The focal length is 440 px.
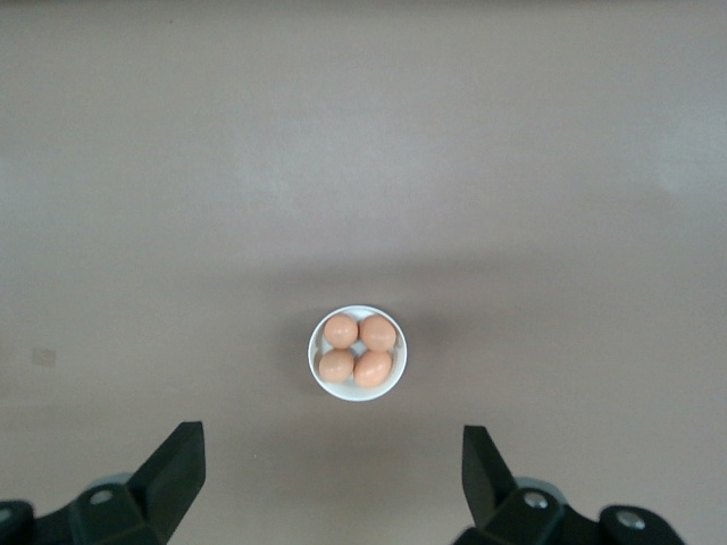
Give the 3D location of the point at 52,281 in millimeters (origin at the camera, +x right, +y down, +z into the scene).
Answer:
(-398, 9, 552)

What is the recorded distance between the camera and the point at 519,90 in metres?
0.540

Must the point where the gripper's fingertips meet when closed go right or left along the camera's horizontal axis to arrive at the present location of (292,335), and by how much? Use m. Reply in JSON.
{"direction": "left", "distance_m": 0.085}

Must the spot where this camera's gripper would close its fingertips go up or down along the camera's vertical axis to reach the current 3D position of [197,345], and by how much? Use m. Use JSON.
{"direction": "down", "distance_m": 0.033}

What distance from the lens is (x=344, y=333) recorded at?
1.712ft

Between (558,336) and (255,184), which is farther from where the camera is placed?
(558,336)

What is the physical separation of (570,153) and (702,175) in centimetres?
17.8

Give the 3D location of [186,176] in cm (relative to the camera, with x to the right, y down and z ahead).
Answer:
(-22.2, -12.1, 54.0)

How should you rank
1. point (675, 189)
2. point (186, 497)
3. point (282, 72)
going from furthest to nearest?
point (675, 189)
point (282, 72)
point (186, 497)

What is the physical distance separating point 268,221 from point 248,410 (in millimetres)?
252

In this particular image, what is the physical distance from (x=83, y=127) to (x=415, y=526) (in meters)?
0.682

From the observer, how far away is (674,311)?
588 millimetres

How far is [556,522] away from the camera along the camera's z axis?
98 millimetres

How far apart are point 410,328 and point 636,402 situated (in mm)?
336

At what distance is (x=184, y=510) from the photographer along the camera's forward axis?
0.133 m

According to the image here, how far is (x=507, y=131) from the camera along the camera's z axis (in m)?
0.547

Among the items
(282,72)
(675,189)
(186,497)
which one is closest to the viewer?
(186,497)

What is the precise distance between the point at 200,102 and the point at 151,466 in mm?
506

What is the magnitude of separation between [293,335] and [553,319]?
34.5 centimetres

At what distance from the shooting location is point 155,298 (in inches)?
22.03

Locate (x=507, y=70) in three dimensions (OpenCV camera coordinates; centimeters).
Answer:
(17.3, -25.0, 53.7)

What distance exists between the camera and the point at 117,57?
51.9 cm

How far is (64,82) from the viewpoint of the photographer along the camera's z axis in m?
0.521

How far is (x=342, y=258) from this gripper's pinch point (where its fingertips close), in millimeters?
406

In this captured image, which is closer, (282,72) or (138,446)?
(282,72)

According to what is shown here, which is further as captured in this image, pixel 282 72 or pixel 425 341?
pixel 425 341

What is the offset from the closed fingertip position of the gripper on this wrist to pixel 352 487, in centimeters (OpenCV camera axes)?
(-0.8, 23.6, 44.2)
